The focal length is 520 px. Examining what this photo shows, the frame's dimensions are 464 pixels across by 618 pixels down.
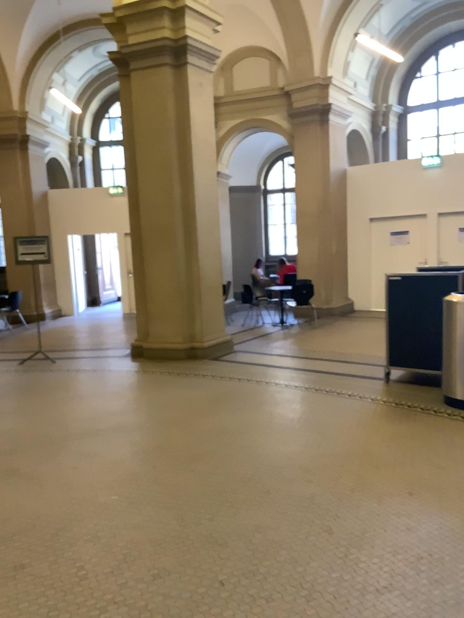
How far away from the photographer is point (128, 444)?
4113 millimetres

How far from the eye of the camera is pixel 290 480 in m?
3.38

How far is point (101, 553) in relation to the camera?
268 centimetres

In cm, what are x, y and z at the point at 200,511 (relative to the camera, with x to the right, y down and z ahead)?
(-18, 123, 304)

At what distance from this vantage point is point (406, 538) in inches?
106

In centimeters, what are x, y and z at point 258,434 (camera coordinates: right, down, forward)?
(22, 108, 422)

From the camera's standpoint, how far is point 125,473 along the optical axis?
3.60 metres

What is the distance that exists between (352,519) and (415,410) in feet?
6.45

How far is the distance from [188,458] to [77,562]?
1285 mm

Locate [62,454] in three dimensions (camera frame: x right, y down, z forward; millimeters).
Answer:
(-1286, 1161, 3975)

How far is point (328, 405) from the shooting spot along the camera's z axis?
15.9ft

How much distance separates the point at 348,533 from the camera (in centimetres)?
276

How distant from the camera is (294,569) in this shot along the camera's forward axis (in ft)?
8.13

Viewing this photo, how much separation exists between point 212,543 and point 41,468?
163cm

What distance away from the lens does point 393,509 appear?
2.98 metres
